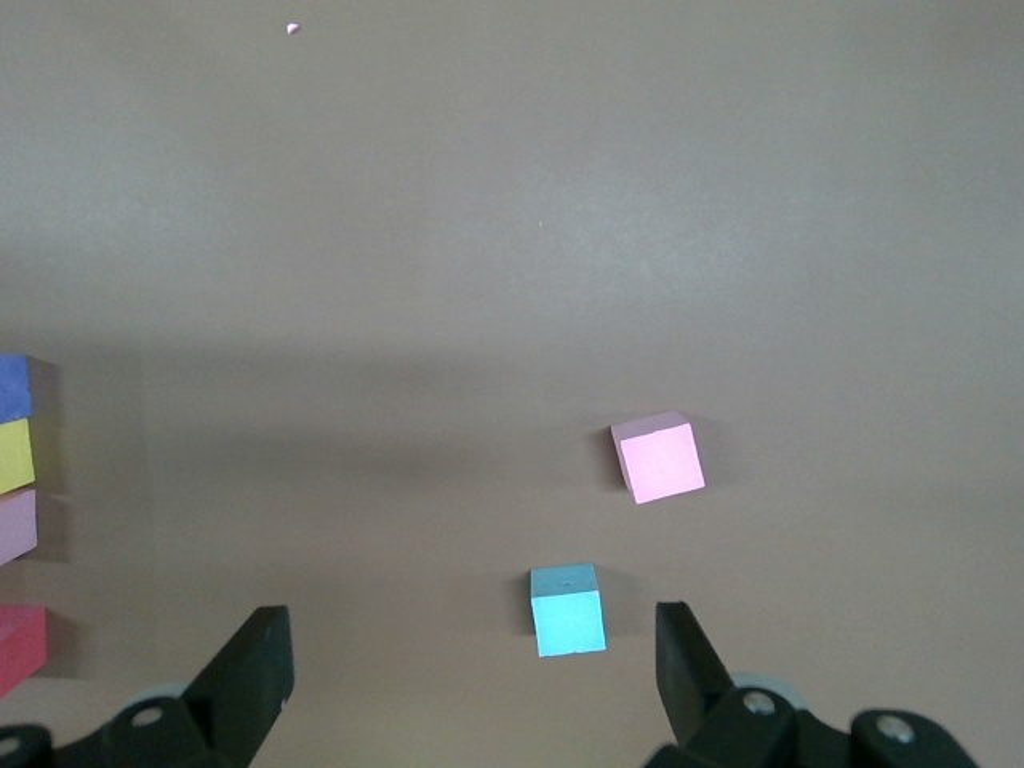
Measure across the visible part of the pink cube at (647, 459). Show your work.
Physical span ≈ 6.4 cm
Edge pixels: (622, 466), (694, 447)
Span in the image = √((694 - 622)² + (466 - 447)²) = 74 px
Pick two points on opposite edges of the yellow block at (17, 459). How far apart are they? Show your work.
Physical span ≈ 6.2 cm
Edge pixels: (17, 421), (17, 487)
Span in the image = 487 - 421 = 66 px
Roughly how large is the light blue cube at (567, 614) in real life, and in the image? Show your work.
Physical span ≈ 7.9 cm
Edge pixels: (561, 565), (572, 653)
Span in the image = √((572 - 561)² + (653 - 565)²) = 89 px
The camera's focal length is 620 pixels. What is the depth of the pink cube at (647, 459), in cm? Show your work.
Depth = focal length · physical span / span in the image = 620 · 6.4 / 74 = 53.6 cm
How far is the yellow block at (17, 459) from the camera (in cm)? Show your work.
Depth = focal length · physical span / span in the image = 620 · 6.2 / 66 = 58.2 cm
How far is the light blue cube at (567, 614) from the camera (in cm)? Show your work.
Depth = focal length · physical span / span in the image = 620 · 7.9 / 89 = 55.0 cm
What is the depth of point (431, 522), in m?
0.60
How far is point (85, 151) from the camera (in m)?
0.55
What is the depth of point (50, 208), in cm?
55.8
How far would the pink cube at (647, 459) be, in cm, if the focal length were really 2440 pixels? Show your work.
Depth = focal length · physical span / span in the image = 2440 · 6.4 / 74 = 211.0 cm
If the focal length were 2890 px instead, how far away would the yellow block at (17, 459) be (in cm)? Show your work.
Depth = focal length · physical span / span in the image = 2890 · 6.2 / 66 = 271.5 cm
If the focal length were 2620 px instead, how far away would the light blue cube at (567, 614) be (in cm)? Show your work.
Depth = focal length · physical span / span in the image = 2620 · 7.9 / 89 = 232.6 cm
